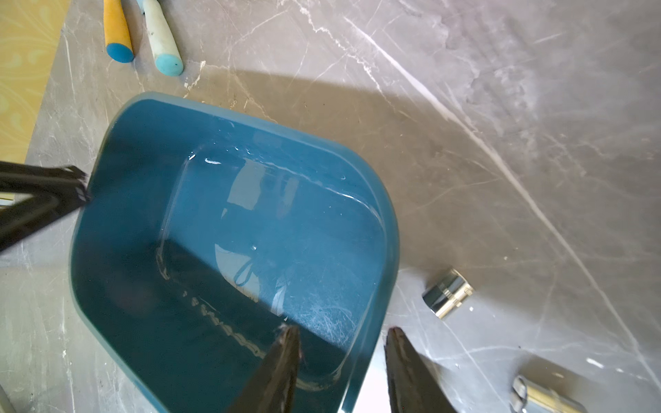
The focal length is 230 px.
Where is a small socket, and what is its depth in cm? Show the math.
Location: (444, 297)
Endpoints: (431, 310), (463, 277)
Size in pixels = √((463 - 431)² + (310 - 277)²) = 46 px
Physical size ≈ 2.5 cm
Depth = focal length × physical size / size in pixels = 230 × 2.5 / 46 = 12.5 cm
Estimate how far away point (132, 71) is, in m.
0.304
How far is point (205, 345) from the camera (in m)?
0.171
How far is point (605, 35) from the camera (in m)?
0.131
